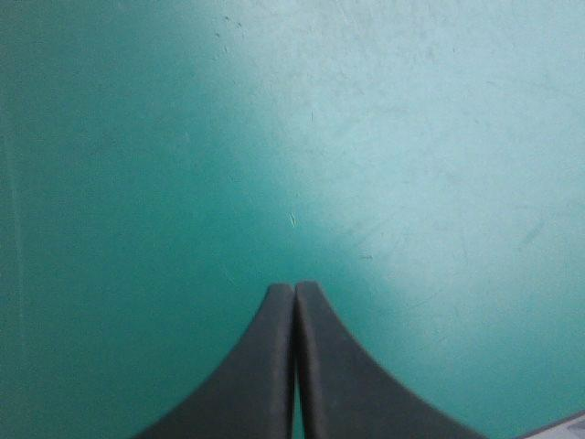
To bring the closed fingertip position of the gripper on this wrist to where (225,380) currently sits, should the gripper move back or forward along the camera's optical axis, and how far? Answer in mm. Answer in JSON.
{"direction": "back", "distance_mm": 46}

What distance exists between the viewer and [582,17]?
0.894ft

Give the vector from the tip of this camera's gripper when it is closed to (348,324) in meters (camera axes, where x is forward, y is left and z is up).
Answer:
(0.146, -0.034, -0.043)

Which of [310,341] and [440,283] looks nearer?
[310,341]

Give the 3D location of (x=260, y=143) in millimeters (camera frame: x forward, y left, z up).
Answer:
(284, 18, 34)

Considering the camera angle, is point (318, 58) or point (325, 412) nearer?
point (325, 412)

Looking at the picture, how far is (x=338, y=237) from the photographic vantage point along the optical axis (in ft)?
0.89

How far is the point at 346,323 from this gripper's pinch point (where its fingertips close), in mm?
156

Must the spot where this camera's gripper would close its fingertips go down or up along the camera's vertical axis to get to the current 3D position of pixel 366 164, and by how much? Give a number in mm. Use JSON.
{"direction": "up", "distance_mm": 52}

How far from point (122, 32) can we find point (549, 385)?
33.5cm

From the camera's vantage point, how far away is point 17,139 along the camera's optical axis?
300 millimetres

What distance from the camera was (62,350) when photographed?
28.1 centimetres

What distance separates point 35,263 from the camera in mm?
289

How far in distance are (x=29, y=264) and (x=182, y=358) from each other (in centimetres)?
11.5

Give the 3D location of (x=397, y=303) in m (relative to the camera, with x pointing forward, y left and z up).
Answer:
(0.264, -0.063, -0.062)

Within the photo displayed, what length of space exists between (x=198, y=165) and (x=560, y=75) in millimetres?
224

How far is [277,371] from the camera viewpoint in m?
0.08

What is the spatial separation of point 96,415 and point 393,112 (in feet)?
0.84

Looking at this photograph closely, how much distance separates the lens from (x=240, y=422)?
61 mm

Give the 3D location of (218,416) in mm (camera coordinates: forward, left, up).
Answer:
(63, 10, -31)

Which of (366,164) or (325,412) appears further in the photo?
(366,164)

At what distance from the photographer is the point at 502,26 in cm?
27.7

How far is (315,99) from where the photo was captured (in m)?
0.28

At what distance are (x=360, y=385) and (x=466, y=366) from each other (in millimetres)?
216

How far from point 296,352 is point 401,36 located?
0.23 metres
